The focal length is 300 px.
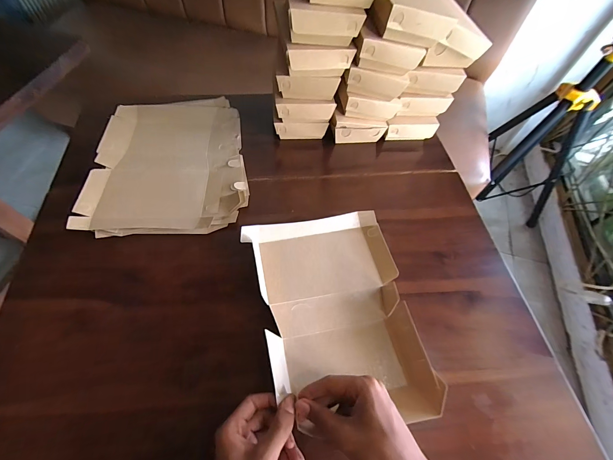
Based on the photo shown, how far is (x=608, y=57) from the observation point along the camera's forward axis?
0.933 metres

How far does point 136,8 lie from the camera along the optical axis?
1.352m

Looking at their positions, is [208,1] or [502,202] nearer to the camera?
[208,1]

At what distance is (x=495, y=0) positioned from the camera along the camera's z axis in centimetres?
108.4

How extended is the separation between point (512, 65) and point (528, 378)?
5.032ft

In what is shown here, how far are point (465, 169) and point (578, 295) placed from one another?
67.5 centimetres

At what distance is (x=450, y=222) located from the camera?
22.51 inches

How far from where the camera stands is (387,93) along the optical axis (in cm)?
55.4

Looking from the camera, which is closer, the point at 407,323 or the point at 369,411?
the point at 369,411

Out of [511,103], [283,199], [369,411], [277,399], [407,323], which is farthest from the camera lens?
[511,103]

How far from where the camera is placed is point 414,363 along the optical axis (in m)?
0.406

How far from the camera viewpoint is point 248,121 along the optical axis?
675 millimetres

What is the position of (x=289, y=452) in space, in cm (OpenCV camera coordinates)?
(-1.9, 24.0, 32.9)

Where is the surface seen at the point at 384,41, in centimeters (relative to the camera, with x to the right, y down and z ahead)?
(12.1, -29.5, 46.9)

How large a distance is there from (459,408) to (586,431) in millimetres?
162

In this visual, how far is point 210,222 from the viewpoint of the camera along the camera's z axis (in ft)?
1.646

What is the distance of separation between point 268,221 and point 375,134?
29.6 centimetres

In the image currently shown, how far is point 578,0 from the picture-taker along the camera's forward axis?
3.854ft

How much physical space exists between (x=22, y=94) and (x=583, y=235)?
193.5 centimetres

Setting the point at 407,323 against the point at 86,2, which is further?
the point at 86,2

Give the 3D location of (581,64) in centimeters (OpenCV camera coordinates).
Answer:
(117.4, -70.9, 131.2)

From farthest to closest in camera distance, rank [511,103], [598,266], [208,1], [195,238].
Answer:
[511,103]
[208,1]
[598,266]
[195,238]

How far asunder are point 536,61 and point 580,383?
4.433 feet
